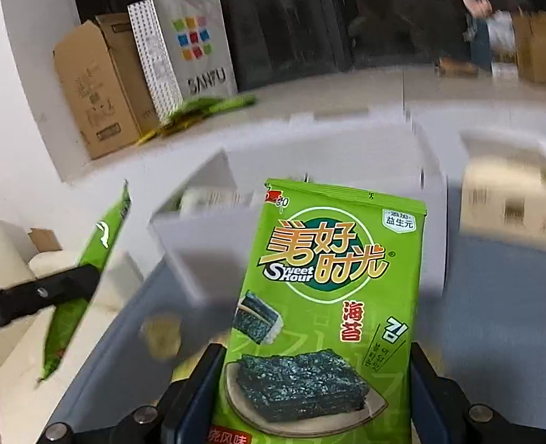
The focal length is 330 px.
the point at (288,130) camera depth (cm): 52
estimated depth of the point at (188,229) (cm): 32
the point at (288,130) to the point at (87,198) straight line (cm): 63
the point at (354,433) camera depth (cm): 8
